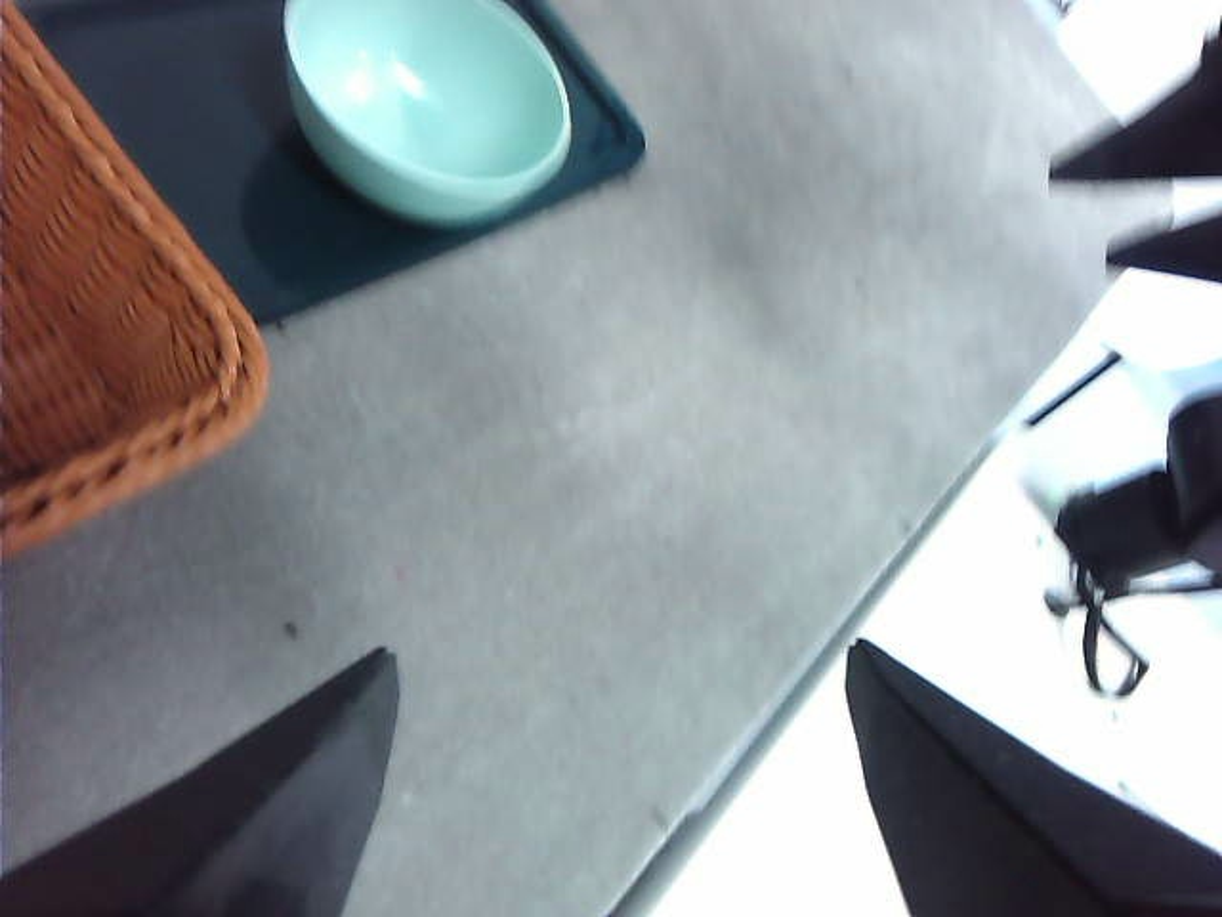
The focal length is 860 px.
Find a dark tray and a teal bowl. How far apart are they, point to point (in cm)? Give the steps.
Dark tray: pixel (231, 247), depth ≈ 34.8 cm
Teal bowl: pixel (426, 102), depth ≈ 42.4 cm
Difference in the image plane ≈ 10.8 cm
Depth difference = 42.4 - 34.8 = 7.6 cm
Total distance = √(difference in the image plane² + depth difference²) = √(10.8² + 7.6²) = 13.2 cm
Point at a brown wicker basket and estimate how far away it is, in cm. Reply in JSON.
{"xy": [98, 362], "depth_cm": 29.7}
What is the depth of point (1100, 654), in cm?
51.5
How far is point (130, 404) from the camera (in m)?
0.292
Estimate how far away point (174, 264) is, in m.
0.272
